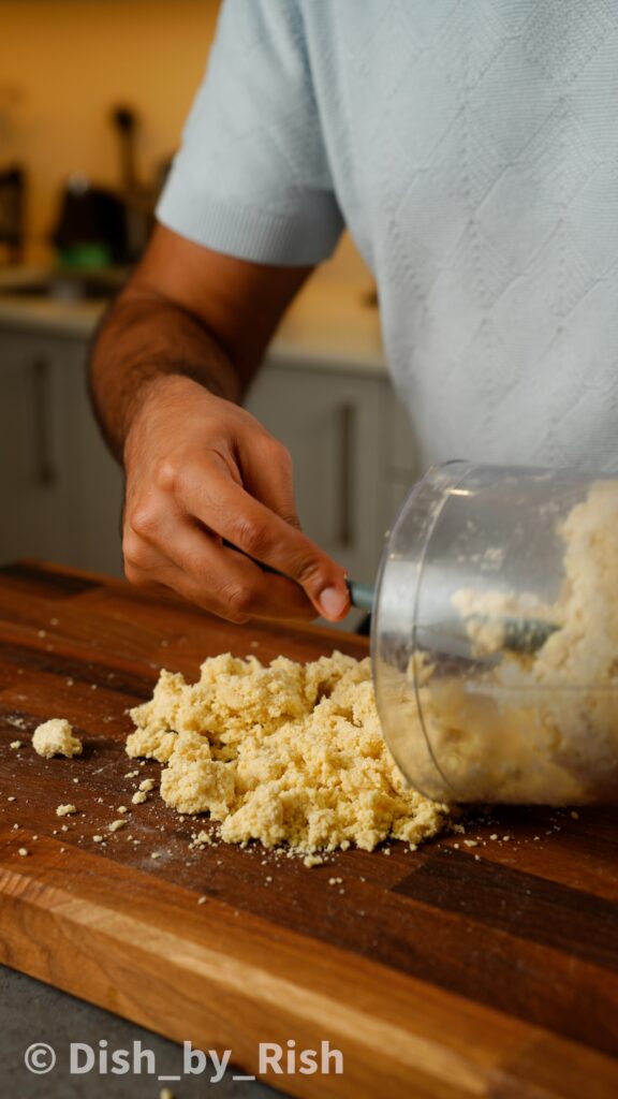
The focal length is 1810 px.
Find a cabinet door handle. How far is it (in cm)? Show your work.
Location: (347, 473)
Edges: (346, 548), (348, 404)
Span in the image = √((348 − 346)² + (548 − 404)²) = 144 px
Real span ≈ 16.5 cm
Depth = focal length × real span ÷ span in the image = 1810 × 16.5 ÷ 144 = 207.4 cm
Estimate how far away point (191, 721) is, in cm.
104.3
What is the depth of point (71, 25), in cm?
259.6
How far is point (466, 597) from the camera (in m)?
0.900
